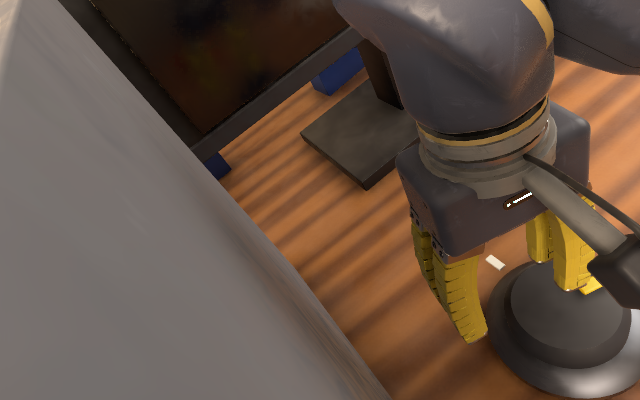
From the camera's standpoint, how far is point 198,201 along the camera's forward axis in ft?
0.60

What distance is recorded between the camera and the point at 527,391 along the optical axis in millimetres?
339

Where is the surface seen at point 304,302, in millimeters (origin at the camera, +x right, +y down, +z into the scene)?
(-11, 71, 291)

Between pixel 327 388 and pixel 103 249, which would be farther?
pixel 327 388

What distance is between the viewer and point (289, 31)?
1.499ft

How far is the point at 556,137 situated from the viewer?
207 millimetres

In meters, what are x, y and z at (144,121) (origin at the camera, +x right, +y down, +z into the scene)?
(-0.093, -0.042, 0.222)

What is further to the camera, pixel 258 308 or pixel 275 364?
pixel 258 308

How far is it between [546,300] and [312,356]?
25.5cm

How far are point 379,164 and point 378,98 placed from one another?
0.460 ft

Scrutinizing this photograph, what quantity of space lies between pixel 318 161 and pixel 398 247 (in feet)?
0.71

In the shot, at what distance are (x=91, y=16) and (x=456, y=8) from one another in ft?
1.16

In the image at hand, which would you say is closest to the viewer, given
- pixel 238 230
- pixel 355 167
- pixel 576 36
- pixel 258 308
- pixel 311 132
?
pixel 258 308

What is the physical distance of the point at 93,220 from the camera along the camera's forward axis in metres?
0.07

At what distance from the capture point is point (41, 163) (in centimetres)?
6.3

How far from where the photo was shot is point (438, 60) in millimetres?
163

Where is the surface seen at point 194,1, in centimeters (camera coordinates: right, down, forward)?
(-11.9, -18.8, 39.7)

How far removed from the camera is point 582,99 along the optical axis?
502 mm

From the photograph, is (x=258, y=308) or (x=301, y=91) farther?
(x=301, y=91)

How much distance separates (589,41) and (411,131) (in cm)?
40.5

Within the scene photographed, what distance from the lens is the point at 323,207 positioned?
22.42 inches

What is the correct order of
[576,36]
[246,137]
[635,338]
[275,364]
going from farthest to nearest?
[246,137] → [635,338] → [576,36] → [275,364]

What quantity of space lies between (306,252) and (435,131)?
34.8 centimetres
